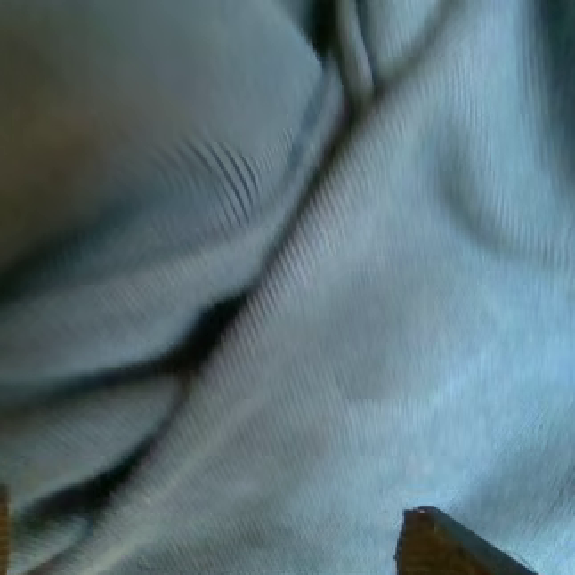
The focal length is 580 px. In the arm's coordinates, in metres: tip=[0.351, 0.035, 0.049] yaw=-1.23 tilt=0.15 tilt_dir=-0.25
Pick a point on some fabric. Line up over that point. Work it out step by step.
Fabric: pixel (264, 273)
Spot straight below the gripper: (188, 403)
Offset right in the image ≈ 0.017 m
Offset up in the image ≈ 0.031 m
Image right, in the arm's axes = (cos(yaw), sin(yaw)) = (cos(-1.23), sin(-1.23)) = (0.334, -0.942)
Image up, in the arm's axes = (-sin(yaw), cos(yaw)) = (0.942, 0.334)
Move = offset right × image right + offset up × image up = 0.017 × (0.334, -0.942) + 0.031 × (0.942, 0.334) = (0.035, -0.006) m
Goal = tip + move = (0.351, 0.035) + (0.035, -0.006) = (0.386, 0.029) m
Distance to move = √(0.035² + (-0.006)²) = 0.036 m
Lined up before the move (within 0.02 m)? 0.036 ≥ 0.02, so no
